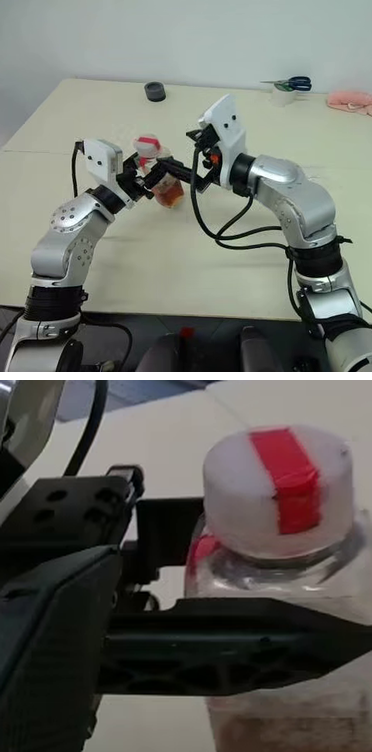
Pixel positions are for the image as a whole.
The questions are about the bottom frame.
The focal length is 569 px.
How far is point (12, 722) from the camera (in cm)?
6.1
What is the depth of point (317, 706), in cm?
15.0
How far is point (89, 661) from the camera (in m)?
0.087
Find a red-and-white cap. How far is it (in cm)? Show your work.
Position in the image: (275, 490)
Opposite edges: (205, 497), (352, 488)
Apparent size = √((352 − 205)² + (497 − 488)²) = 147 px
Physical size ≈ 3.4 cm
Distance from the camera = focal length × physical size / apparent size = 569 × 3.4 / 147 = 13.2 cm
